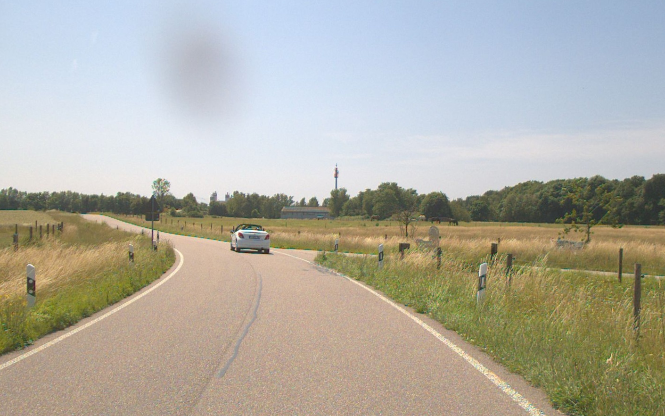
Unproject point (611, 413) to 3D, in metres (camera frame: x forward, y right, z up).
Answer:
(5.87, 2.16, -1.52)

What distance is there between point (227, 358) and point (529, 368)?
3663 millimetres

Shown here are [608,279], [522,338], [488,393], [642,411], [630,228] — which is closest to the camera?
[642,411]

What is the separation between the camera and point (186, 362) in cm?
915

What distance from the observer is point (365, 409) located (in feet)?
21.9

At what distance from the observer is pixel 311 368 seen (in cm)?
862

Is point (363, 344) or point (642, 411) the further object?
point (363, 344)

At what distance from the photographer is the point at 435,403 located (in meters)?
6.93

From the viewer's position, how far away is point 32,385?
8.26 metres

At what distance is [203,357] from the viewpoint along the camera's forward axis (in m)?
9.48

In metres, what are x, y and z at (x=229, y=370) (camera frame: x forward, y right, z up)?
(8.47, -1.15, -1.73)

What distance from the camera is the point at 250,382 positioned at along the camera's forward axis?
7935 mm

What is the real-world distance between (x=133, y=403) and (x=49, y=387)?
4.63 ft

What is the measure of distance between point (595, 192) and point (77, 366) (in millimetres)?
32974

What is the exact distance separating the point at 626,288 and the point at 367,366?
2112cm

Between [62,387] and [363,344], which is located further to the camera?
[363,344]

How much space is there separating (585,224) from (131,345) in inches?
1233

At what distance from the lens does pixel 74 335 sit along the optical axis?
12210 millimetres

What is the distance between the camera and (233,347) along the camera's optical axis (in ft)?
33.6

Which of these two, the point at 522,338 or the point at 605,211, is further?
the point at 605,211

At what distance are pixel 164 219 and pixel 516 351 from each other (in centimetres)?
2712

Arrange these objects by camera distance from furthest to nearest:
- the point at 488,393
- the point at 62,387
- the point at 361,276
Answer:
the point at 361,276 → the point at 62,387 → the point at 488,393

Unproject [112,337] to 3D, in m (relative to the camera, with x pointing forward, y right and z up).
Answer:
(11.69, -3.38, -1.90)
